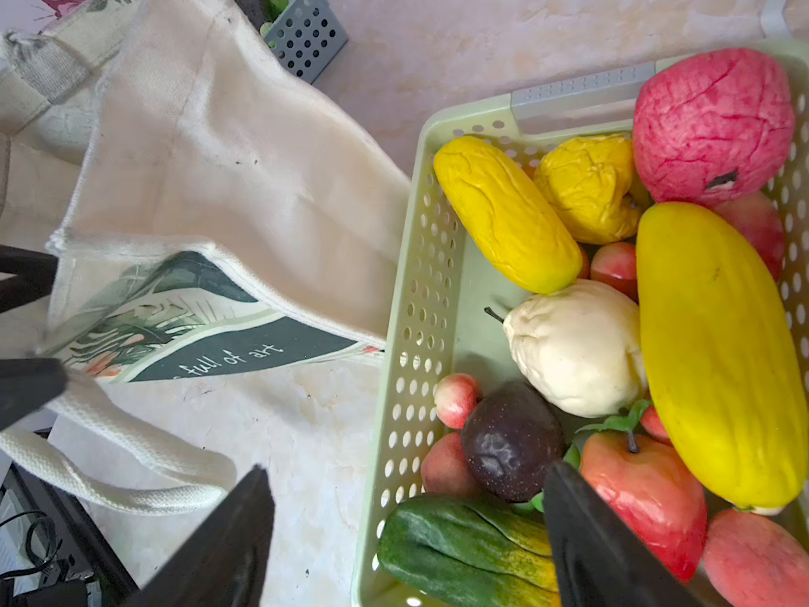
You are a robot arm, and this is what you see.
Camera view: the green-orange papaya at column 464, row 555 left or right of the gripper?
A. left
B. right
B
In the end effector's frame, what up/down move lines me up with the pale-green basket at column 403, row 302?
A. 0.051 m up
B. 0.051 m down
B
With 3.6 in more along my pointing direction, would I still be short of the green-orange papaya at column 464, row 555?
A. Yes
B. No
B
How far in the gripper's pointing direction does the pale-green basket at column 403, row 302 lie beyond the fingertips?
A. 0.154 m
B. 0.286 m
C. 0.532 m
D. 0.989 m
A
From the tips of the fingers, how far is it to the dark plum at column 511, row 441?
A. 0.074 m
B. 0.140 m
B
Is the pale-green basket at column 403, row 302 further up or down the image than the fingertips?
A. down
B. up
B
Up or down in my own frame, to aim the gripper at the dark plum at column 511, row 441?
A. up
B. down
B
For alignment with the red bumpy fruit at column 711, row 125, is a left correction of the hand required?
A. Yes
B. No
B
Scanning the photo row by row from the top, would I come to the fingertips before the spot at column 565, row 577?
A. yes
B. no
A
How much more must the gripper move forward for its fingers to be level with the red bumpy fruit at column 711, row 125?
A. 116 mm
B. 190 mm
A
